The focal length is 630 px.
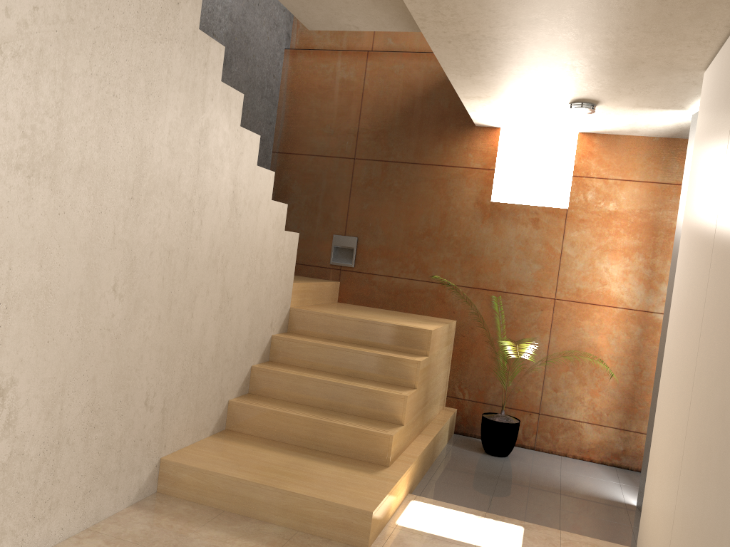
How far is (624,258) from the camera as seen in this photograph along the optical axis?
4.82 meters

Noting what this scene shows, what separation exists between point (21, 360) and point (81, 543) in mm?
880

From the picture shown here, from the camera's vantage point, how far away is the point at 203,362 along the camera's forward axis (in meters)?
3.53

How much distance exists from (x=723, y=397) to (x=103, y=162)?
2451 mm

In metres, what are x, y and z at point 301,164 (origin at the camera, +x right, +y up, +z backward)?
(-0.56, 0.97, -5.62)

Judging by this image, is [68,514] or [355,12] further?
[355,12]

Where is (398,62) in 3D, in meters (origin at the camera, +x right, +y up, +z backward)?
(0.28, 1.79, -5.37)

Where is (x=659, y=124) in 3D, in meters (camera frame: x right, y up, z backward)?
(2.04, 1.04, -4.38)

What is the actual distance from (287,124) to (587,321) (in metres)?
3.06

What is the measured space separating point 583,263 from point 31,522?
13.1 ft

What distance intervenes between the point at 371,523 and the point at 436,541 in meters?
0.40

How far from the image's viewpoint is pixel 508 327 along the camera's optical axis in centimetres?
508

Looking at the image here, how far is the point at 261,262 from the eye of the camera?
405 cm

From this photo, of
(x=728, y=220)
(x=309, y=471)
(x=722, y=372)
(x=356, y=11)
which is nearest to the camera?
(x=722, y=372)

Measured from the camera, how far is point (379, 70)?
541 centimetres

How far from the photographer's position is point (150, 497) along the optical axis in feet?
10.4

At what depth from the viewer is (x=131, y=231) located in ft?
9.20

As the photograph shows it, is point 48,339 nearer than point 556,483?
Yes

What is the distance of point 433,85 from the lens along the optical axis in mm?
5274

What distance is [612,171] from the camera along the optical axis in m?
4.85

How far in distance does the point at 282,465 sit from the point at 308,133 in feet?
10.5

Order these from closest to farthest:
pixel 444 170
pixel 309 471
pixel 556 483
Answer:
1. pixel 309 471
2. pixel 556 483
3. pixel 444 170

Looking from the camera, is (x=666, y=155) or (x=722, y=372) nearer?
(x=722, y=372)
